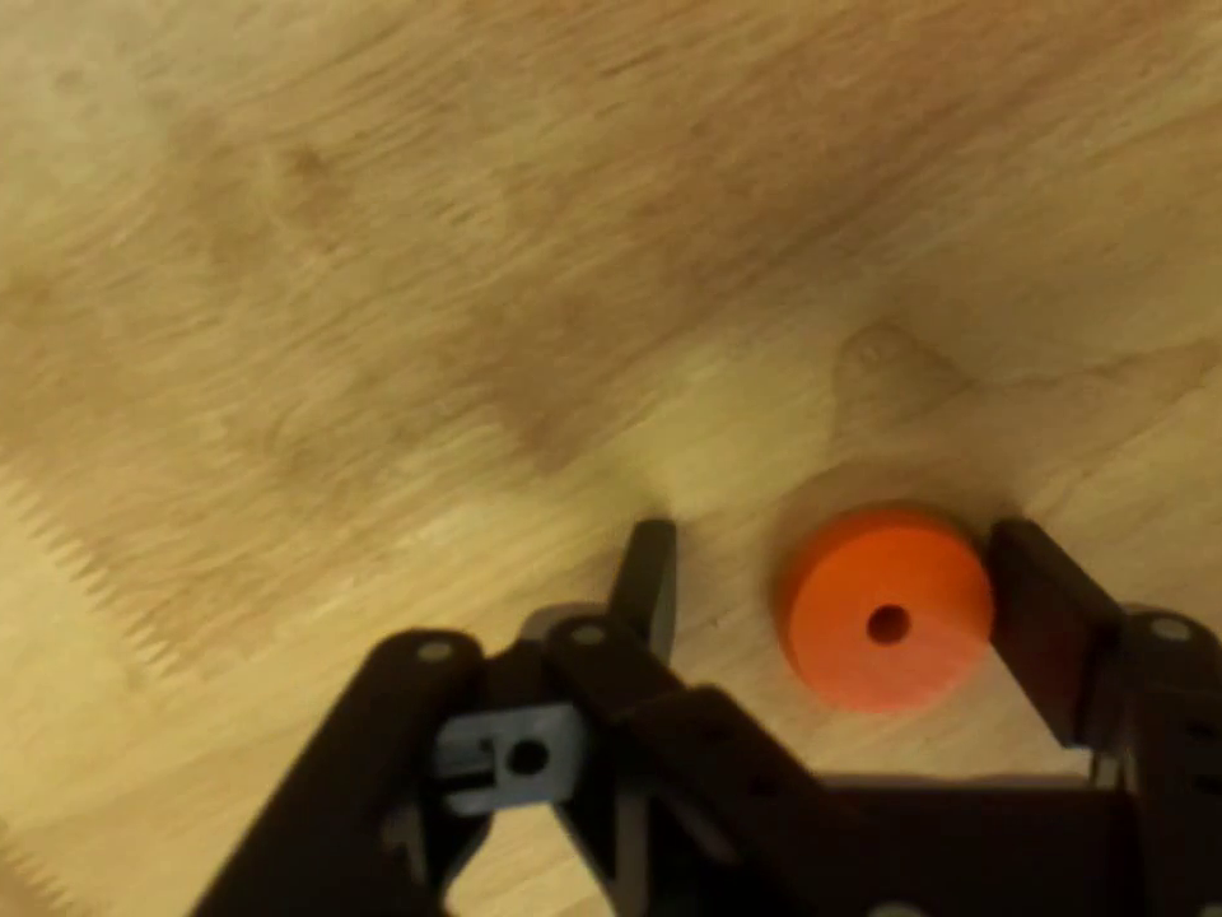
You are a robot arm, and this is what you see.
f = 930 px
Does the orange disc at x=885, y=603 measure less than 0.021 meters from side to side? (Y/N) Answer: N
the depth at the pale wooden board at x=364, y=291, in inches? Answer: Roughly 5.9 inches.
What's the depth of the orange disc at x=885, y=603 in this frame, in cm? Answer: About 15.9 centimeters.
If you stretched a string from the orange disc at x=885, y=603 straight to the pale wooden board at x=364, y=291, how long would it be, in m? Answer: About 0.101 meters apart.
